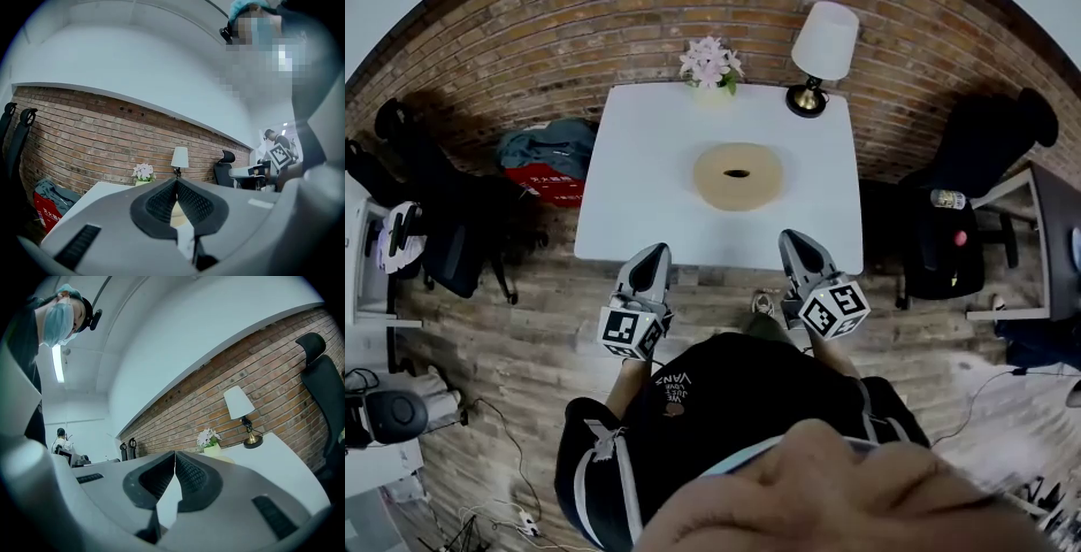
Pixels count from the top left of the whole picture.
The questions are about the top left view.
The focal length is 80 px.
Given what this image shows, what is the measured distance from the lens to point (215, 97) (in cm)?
113.5

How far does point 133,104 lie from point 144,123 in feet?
0.717

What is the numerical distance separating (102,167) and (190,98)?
1.055m

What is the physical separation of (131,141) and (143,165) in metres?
0.218

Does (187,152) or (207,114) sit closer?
(187,152)

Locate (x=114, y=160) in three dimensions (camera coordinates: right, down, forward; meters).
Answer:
(-0.472, 0.179, 0.555)

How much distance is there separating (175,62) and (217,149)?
4.504ft

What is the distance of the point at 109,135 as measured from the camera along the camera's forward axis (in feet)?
1.843

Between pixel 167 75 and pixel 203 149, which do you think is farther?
pixel 203 149

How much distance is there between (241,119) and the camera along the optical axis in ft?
5.251

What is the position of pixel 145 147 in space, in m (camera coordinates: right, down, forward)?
(-0.246, 0.083, 0.691)

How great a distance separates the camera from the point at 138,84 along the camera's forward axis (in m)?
0.597

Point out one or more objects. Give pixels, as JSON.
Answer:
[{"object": "box", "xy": [177, 213]}]

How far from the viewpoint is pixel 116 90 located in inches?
19.76

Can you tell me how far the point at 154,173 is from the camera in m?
0.686

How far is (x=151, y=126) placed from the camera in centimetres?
74.5

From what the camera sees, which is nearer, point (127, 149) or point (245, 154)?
point (127, 149)

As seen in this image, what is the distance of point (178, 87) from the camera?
0.800 meters
